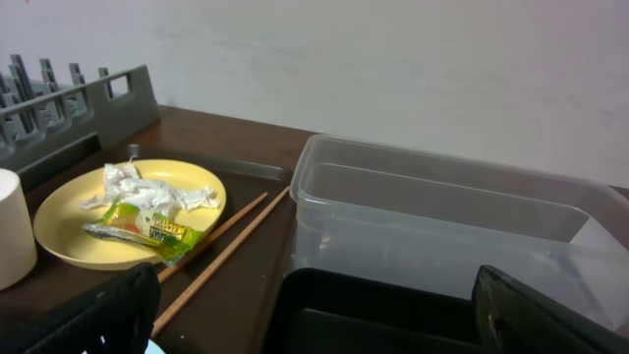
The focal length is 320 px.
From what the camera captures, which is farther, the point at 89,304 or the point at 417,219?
the point at 417,219

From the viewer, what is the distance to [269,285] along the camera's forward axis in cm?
29.2

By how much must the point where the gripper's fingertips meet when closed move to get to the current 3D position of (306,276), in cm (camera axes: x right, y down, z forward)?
(-0.4, 4.9, 17.1)

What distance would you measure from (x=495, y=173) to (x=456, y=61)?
256mm

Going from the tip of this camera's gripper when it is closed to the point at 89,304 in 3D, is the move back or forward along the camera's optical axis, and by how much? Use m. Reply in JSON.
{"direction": "back", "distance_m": 0.022}

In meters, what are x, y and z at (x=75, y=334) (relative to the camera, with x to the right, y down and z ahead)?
(-0.052, 0.035, 0.069)

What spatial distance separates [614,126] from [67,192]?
0.803 metres

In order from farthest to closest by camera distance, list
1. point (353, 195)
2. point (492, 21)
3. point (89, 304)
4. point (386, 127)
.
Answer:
1. point (386, 127)
2. point (492, 21)
3. point (353, 195)
4. point (89, 304)

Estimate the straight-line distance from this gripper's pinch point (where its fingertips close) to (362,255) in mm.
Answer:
187

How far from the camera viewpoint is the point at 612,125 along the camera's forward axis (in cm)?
52.6

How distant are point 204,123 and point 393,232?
46.5cm

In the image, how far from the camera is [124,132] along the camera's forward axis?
1.682 ft

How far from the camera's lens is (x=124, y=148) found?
480 mm

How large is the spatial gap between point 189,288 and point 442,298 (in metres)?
0.216

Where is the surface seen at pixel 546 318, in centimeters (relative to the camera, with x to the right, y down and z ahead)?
(4.7, 2.8, 6.3)

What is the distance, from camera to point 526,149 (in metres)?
0.572

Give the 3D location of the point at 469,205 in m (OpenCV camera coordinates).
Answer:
(0.189, 0.035, 0.380)

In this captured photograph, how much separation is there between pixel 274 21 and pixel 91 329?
56.3cm

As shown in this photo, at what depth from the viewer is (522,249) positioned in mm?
255

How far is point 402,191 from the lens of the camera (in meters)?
0.383

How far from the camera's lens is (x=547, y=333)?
2.43 inches

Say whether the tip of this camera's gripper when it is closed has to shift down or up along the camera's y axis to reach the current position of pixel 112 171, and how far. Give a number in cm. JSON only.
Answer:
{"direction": "up", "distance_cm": 4.0}

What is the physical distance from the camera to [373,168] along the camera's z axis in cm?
37.2

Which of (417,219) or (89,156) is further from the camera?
(89,156)

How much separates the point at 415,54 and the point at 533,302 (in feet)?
1.744

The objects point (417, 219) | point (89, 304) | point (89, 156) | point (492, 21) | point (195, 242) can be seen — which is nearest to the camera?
point (89, 304)

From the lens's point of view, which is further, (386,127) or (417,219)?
(386,127)
